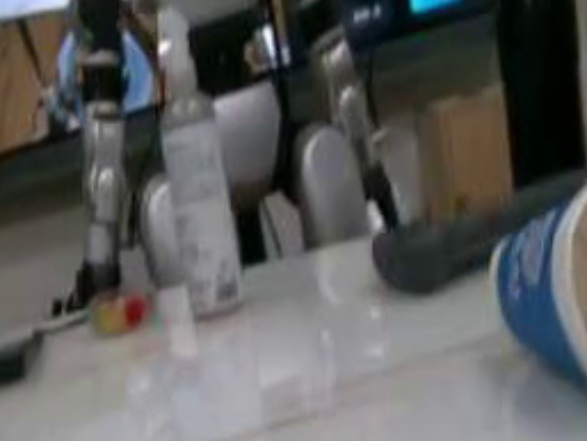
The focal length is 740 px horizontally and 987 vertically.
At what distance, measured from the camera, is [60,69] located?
92.10 inches

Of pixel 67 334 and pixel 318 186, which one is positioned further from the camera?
pixel 318 186

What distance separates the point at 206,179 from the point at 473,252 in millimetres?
242

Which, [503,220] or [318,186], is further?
[318,186]

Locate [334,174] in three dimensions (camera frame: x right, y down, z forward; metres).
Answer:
(0.053, -0.046, 1.077)

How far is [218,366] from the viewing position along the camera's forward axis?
567 millimetres

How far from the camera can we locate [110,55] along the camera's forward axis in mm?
1021

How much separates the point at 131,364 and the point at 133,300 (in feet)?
0.426

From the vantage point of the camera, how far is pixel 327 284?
73.1 cm

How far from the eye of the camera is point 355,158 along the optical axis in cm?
111.4

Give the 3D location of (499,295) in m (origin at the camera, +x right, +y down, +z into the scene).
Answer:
(0.116, 0.034, 0.442)

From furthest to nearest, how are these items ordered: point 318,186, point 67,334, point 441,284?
1. point 318,186
2. point 67,334
3. point 441,284

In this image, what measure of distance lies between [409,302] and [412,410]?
188mm

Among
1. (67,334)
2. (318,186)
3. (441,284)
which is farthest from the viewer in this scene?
(318,186)

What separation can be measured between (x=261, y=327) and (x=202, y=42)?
48.9 cm

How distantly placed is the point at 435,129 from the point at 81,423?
1.791m

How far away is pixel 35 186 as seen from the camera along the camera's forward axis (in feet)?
8.224

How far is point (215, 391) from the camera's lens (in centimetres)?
51.7

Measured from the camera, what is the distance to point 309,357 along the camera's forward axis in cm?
54.2

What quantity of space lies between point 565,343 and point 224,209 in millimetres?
400

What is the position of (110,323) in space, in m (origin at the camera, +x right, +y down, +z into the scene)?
(-0.190, 0.079, 0.742)

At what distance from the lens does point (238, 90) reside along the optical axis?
1049 millimetres
